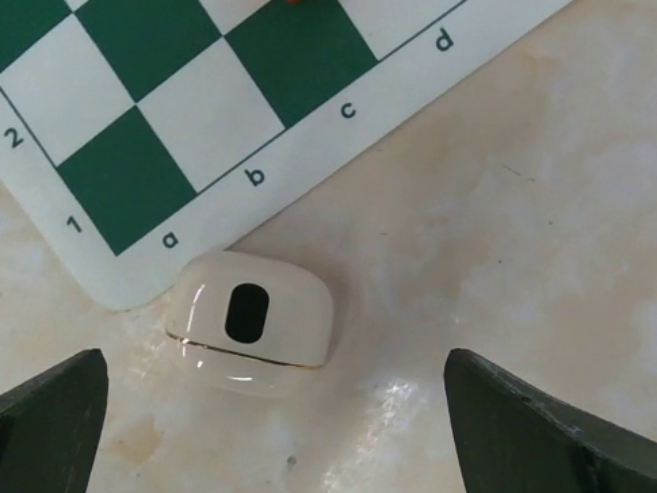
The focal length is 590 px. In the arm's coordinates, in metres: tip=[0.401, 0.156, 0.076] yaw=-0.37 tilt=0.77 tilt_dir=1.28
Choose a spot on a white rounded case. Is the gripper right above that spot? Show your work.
White rounded case: at (251, 323)
Spot straight below the gripper: (286, 335)
Offset right in the image: about -0.011 m
Offset up in the image: about 0.003 m
Image right, in the arm's axes = (cos(yaw), sin(yaw)) = (cos(-0.37), sin(-0.37)) = (0.932, -0.362)
Image up, in the arm's axes = (-sin(yaw), cos(yaw)) = (0.362, 0.932)
Move = offset right * image right + offset up * image up = -0.011 * (0.932, -0.362) + 0.003 * (0.362, 0.932) = (-0.009, 0.007) m
New position = tip + move = (0.401, 0.156) + (-0.009, 0.007) = (0.392, 0.163) m
Length of the move = sqrt((-0.009)^2 + 0.007^2) = 0.011 m
Lined up (within 0.02 m)? 0.011 < 0.02, so yes
